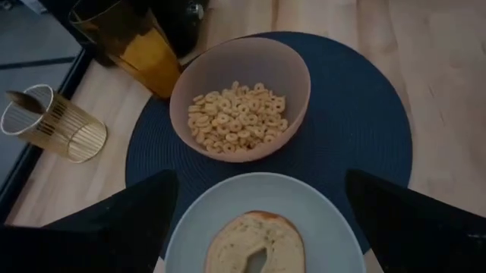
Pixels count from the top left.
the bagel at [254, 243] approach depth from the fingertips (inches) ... 3.7
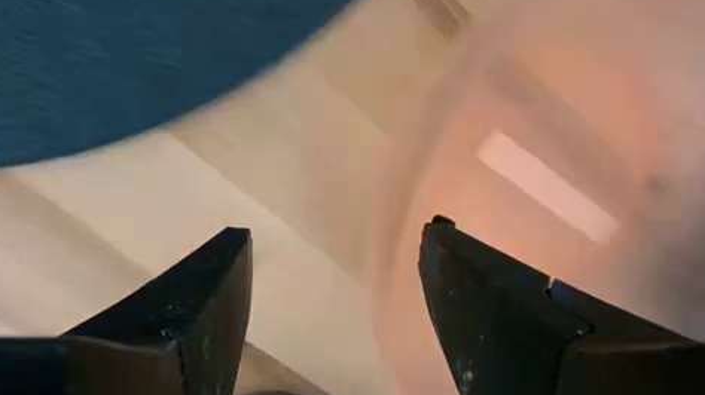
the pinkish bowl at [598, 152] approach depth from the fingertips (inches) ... 2.8
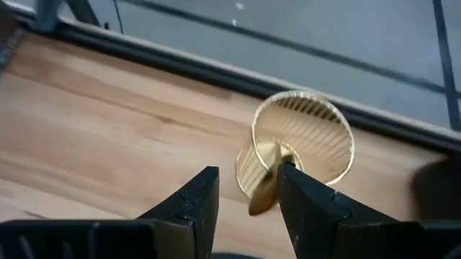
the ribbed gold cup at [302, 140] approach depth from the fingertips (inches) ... 6.9
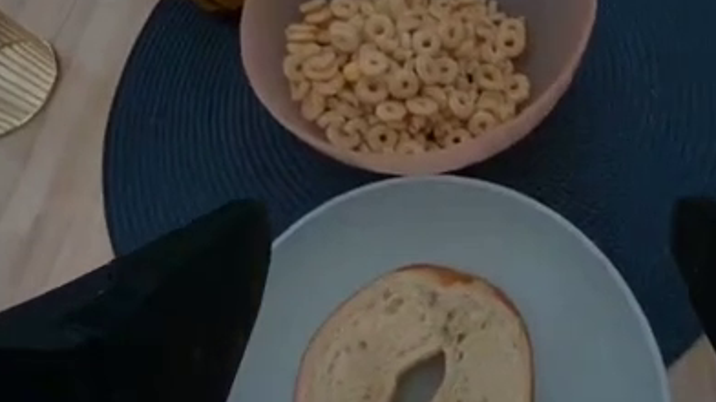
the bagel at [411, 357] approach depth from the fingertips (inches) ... 3.9
